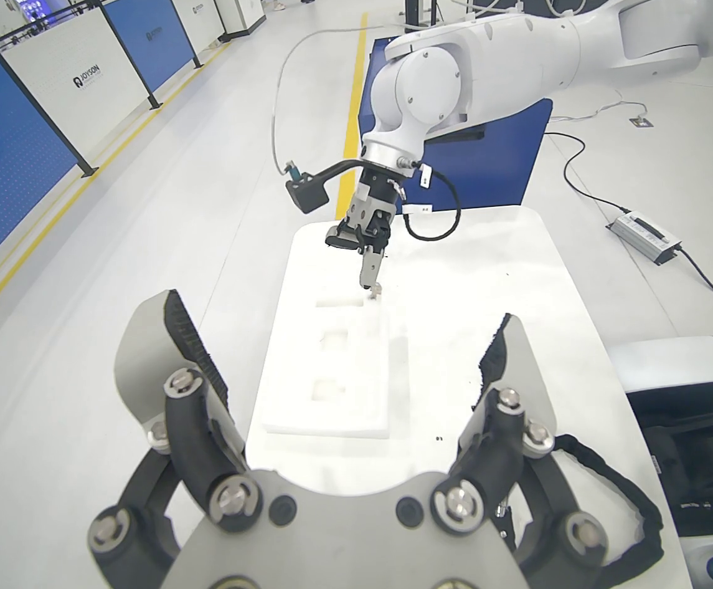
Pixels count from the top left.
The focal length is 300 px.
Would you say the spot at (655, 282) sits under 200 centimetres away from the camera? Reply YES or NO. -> YES
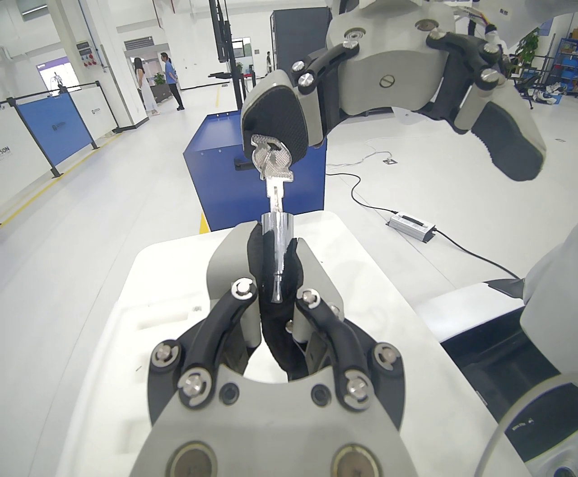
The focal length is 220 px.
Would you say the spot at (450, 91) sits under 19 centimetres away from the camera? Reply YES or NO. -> YES
